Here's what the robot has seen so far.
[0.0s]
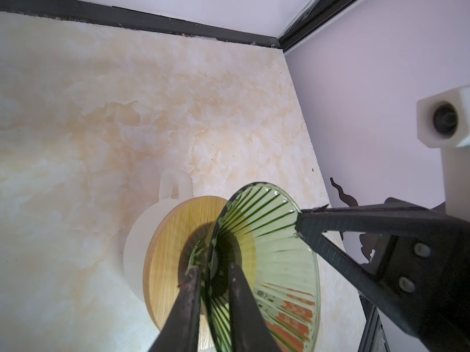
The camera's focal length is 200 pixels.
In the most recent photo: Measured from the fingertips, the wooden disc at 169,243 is 0.05 meters away.
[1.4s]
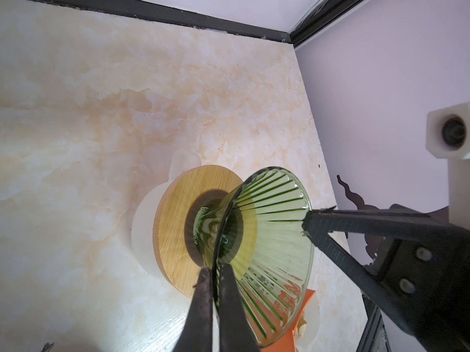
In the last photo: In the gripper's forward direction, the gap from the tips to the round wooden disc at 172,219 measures 0.05 meters.
